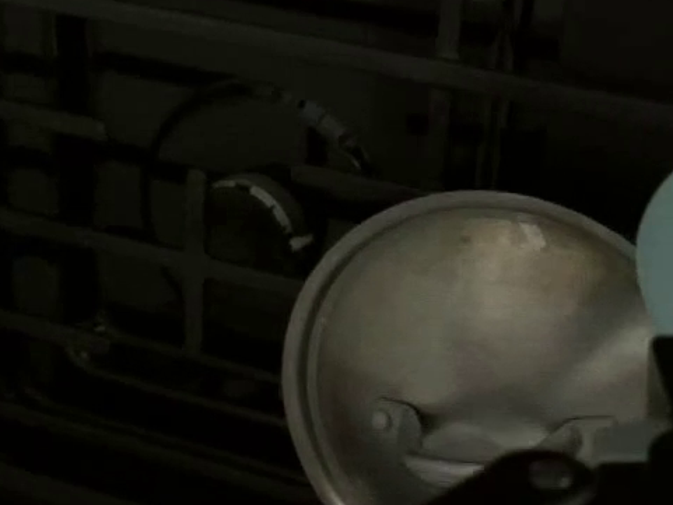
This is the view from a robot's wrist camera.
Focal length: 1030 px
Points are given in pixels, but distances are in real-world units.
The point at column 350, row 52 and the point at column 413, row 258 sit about 8.5 cm from each other.
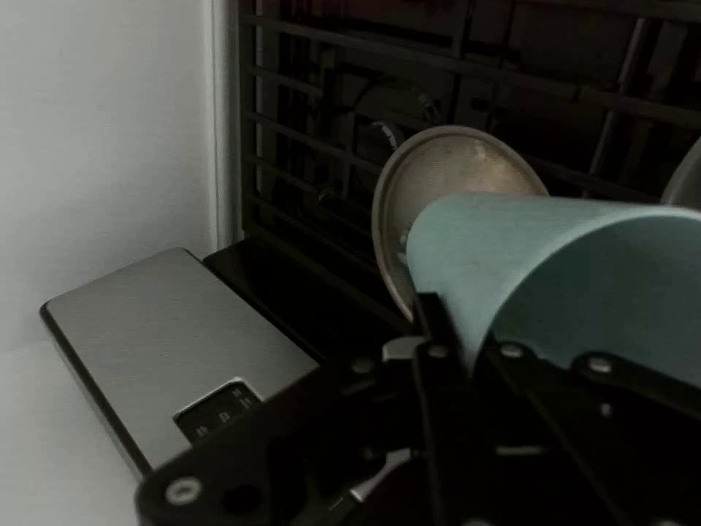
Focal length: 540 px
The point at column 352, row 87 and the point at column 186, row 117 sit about 29.3 cm from each other.
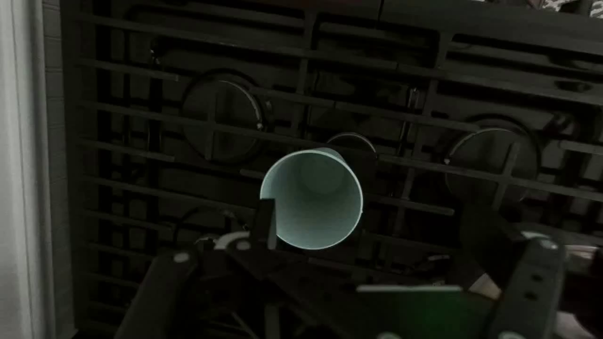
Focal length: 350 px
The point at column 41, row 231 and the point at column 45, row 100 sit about 21.3 cm from each other.
